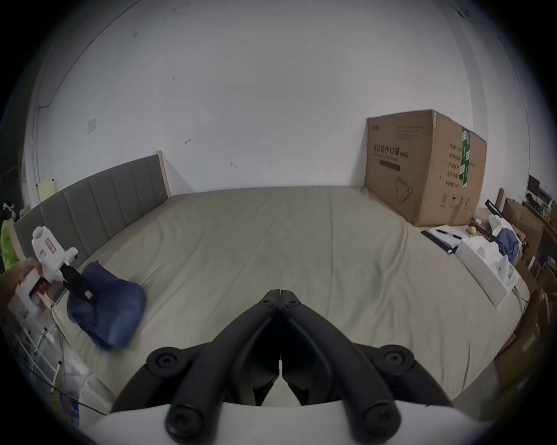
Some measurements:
Question: camera to the spot at pixel (x=187, y=334) distance pls
Reply in plain English.
Answer: Roughly 23.7 cm.

Question: Report the depth value at the spot at pixel (x=241, y=162). Reply in plain English.
Answer: I'd say 105.1 cm.

Question: What's nearer the camera in this picture, the spot at pixel (x=350, y=185) or the spot at pixel (x=390, y=282)? Reply in plain English.
Answer: The spot at pixel (x=390, y=282) is nearer the lens.

Question: depth from camera for the spot at pixel (x=373, y=274)
Reply in plain English.
Answer: Approximately 35.3 cm.

Question: What's the z-distance of the spot at pixel (x=201, y=96) from the camera? Reply in plain English.
Answer: Estimated at 82.7 cm.

Question: please estimate depth for the spot at pixel (x=207, y=183)
Reply in plain English.
Answer: That's 112.4 cm.

